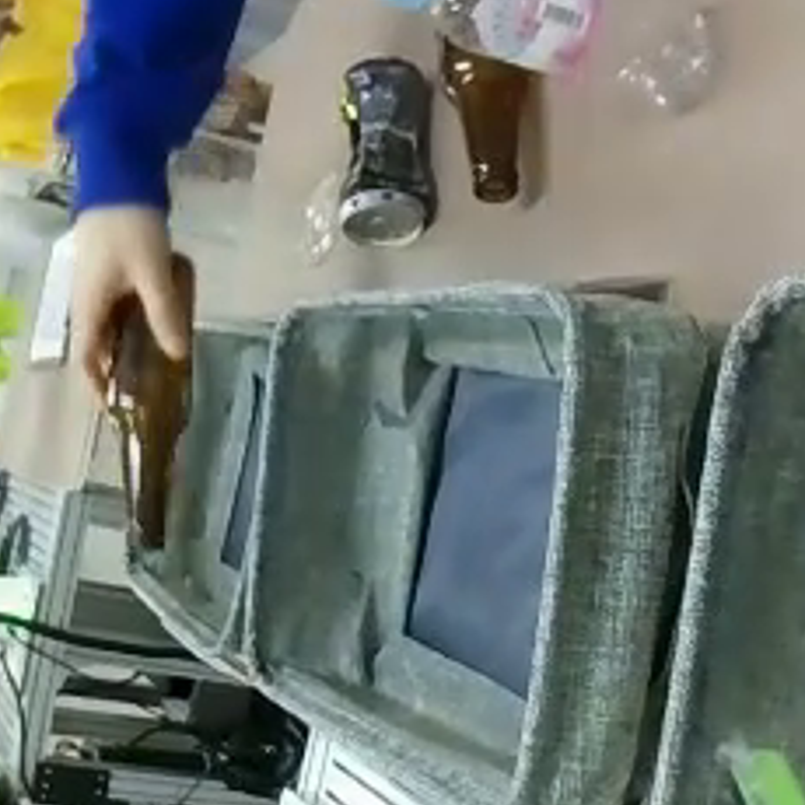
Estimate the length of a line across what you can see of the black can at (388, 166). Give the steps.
Actual size ~ 13.2 cm
Edge pixels: (388, 57), (388, 246)
Apparent size = 246 - 57 = 189 px
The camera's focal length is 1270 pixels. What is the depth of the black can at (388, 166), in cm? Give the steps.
Distance from the camera = focal length * actual size / apparent size = 1270 * 13.2 / 189 = 88.7 cm
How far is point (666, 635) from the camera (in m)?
0.497
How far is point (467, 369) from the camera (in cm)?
72.4
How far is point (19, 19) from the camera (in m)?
2.473
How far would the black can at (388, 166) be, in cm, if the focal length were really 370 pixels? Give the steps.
Distance from the camera = focal length * actual size / apparent size = 370 * 13.2 / 189 = 25.8 cm
